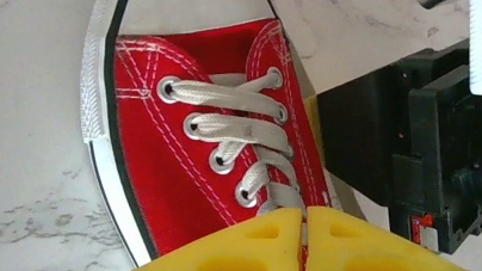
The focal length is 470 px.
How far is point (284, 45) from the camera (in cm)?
20.3
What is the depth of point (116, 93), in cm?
16.8
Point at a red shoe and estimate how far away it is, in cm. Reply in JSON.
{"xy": [198, 137], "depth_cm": 17.0}
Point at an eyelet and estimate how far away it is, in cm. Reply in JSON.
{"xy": [166, 93], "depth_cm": 17.1}
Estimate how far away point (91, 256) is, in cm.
17.4
